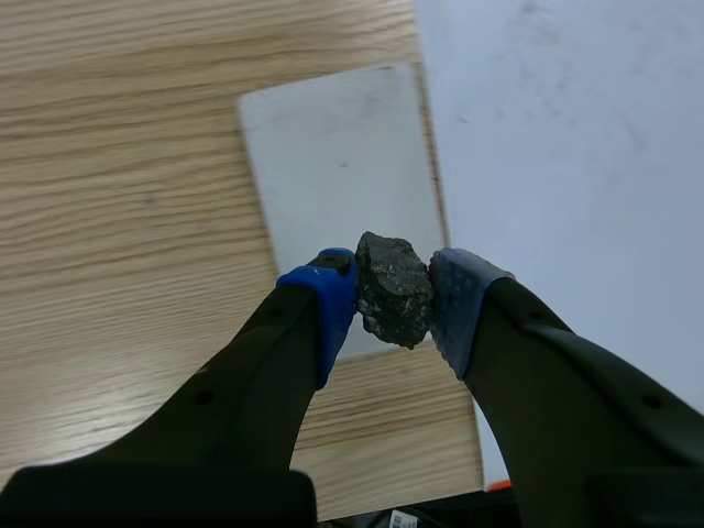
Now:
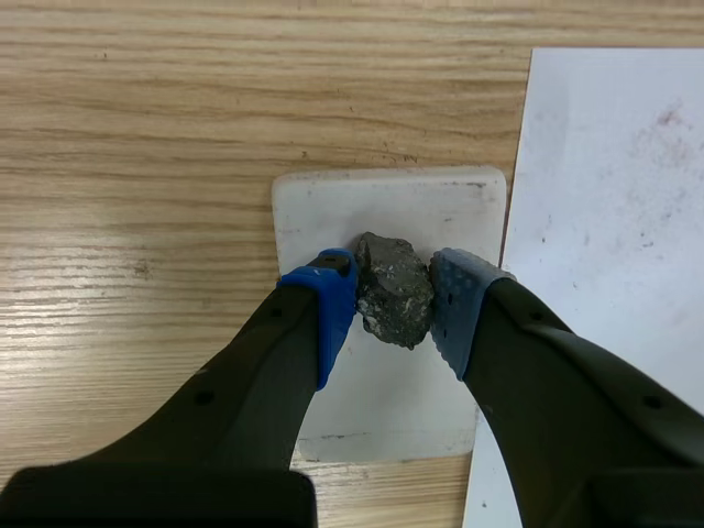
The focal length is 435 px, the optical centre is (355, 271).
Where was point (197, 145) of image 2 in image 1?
[182, 92]
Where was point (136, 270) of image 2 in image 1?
[144, 201]
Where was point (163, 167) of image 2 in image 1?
[159, 113]
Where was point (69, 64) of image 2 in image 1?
[90, 48]
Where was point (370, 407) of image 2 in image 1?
hidden
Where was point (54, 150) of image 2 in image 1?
[81, 112]
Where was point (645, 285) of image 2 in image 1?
[571, 152]
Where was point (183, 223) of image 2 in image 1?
[177, 155]
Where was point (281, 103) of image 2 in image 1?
[238, 50]
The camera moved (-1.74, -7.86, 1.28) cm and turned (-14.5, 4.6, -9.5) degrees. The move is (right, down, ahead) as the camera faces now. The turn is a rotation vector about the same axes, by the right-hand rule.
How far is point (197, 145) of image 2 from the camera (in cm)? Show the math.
In image 1: (182, 92)
Lens distortion: small
Corrected for the turn = (182, 92) rotated by (14.5, -4.6, 9.5) degrees = (156, -103)
Disparity in y = -103 − 145 = -248 px
Pixels from centre = -103 − 271 = -374 px
Depth = (focal length × move down − pixels from centre × move ahead) ÷ disparity = (435 × (-7.86) − (-374) × 1.28) ÷ (-248) = (-3419.1 − (-478.72)) ÷ (-248) = -2940.38 ÷ (-248) = 11.9 cm
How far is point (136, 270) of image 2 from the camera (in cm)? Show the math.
In image 1: (144, 201)
Lens distortion: small
Corrected for the turn = (144, 201) rotated by (14.5, -4.6, 9.5) degrees = (104, 31)
Disparity in y = 31 − 270 = -239 px
Pixels from centre = 31 − 271 = -240 px
Depth = (focal length × move down − pixels from centre × move ahead) ÷ disparity = (435 × (-7.86) − (-240) × 1.28) ÷ (-239) = (-3419.1 − (-307.2)) ÷ (-239) = -3111.9 ÷ (-239) = 13.0 cm
